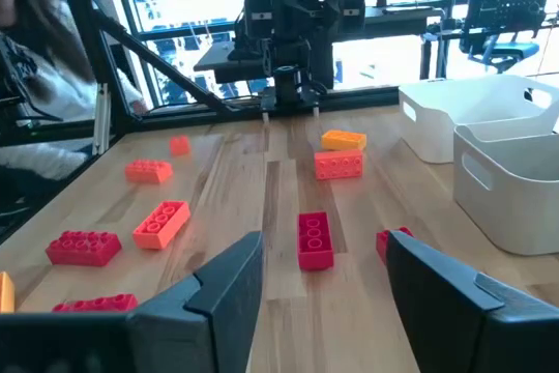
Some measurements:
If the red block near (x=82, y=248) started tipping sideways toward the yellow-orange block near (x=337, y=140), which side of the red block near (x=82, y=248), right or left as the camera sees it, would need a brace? right
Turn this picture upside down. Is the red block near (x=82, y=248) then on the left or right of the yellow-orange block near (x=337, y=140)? right
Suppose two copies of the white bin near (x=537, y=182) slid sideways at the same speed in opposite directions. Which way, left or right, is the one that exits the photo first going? right
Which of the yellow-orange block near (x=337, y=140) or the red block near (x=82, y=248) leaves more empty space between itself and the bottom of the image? the yellow-orange block
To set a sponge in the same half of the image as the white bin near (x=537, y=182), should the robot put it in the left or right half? right
